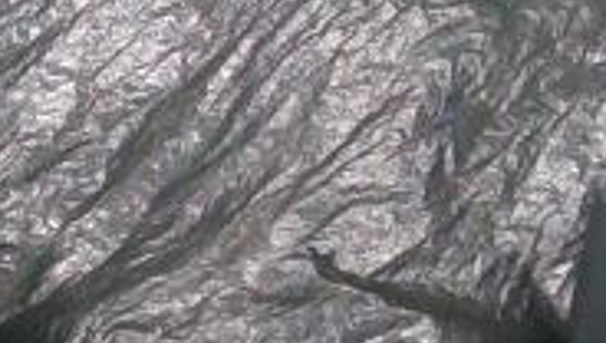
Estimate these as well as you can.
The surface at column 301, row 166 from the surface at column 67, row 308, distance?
Close to 5 cm.
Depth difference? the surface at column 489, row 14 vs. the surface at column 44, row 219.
It's 3 cm deeper.
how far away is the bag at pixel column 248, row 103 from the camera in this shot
Around 13 cm.
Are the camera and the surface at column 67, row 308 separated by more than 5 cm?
yes
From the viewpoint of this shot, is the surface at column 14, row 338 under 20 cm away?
yes
